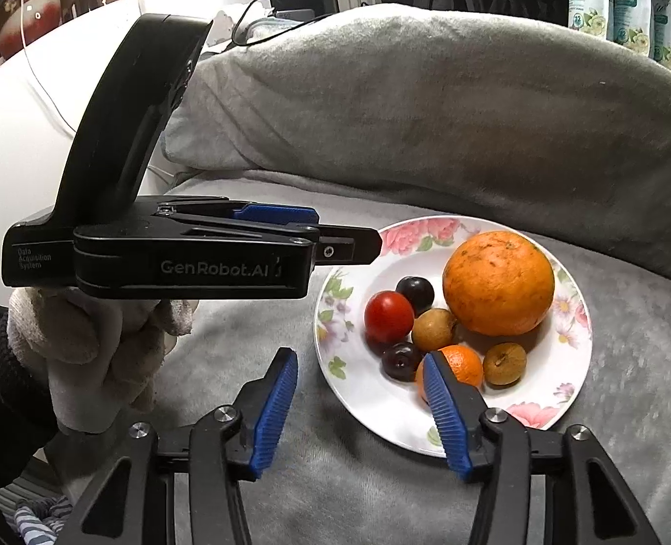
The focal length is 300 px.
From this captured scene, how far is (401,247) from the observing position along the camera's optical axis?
0.227 metres

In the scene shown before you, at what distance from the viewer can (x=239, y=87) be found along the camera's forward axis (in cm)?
30.1

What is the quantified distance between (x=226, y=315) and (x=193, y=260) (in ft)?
0.562

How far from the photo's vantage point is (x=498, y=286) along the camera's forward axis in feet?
0.462

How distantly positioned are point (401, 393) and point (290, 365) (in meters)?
0.076

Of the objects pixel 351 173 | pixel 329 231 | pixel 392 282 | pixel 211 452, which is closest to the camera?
pixel 211 452

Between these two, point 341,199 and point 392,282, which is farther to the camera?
point 341,199

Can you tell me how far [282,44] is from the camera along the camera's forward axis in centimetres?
23.9

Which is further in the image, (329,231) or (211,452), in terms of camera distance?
(329,231)

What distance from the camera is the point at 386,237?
0.747 feet

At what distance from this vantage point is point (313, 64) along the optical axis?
23.3 centimetres

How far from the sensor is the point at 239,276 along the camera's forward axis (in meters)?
0.090

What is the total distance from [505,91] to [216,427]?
261mm

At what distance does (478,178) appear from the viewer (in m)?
0.236

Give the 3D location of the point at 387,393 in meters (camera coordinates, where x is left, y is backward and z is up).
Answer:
(-0.028, -0.155, -0.067)

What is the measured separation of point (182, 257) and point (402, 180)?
251 millimetres

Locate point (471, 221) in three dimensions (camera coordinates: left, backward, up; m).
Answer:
(-0.108, -0.221, 0.041)

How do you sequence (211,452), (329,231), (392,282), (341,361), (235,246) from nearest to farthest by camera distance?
(211,452) → (235,246) → (329,231) → (341,361) → (392,282)

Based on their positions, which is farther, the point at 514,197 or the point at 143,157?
the point at 514,197

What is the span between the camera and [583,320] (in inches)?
5.50

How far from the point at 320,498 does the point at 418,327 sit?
116mm

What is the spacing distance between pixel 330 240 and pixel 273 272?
45mm

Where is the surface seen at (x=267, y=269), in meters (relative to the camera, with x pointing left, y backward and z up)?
(0.021, -0.093, 0.001)
